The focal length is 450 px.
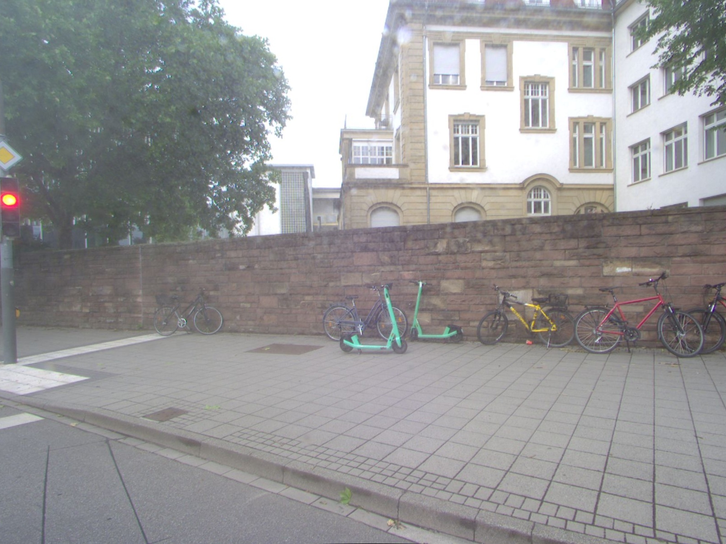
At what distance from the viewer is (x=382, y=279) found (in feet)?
30.5

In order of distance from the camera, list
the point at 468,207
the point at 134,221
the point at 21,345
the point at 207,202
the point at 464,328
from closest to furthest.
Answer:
the point at 464,328 → the point at 21,345 → the point at 134,221 → the point at 207,202 → the point at 468,207

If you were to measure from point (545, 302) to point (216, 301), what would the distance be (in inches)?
303

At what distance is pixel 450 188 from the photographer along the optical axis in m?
24.2

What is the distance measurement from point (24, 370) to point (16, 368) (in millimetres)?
446

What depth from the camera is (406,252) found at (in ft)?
29.8

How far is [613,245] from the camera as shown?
7553 millimetres

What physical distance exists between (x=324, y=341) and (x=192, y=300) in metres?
4.39

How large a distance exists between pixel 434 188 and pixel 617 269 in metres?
17.2

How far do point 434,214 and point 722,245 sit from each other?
17.5 metres

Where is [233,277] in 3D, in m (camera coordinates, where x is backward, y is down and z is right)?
(-10.93, 0.13, -3.14)

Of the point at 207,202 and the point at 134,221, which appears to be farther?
the point at 207,202

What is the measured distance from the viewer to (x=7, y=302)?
15.3m

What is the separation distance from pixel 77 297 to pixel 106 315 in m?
1.44

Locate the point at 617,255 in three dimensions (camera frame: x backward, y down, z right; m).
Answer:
(-7.54, -0.27, 4.36)

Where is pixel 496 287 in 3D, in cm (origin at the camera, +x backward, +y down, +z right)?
(-832, 28, 251)

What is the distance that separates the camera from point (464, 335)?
858cm

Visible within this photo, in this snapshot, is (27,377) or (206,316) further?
(206,316)

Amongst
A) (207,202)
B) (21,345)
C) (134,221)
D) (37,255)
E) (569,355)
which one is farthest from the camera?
(207,202)

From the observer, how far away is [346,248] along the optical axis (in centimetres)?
966

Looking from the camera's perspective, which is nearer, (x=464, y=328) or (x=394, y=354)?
(x=394, y=354)

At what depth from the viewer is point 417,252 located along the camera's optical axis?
29.5 ft

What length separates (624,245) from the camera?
24.6 ft
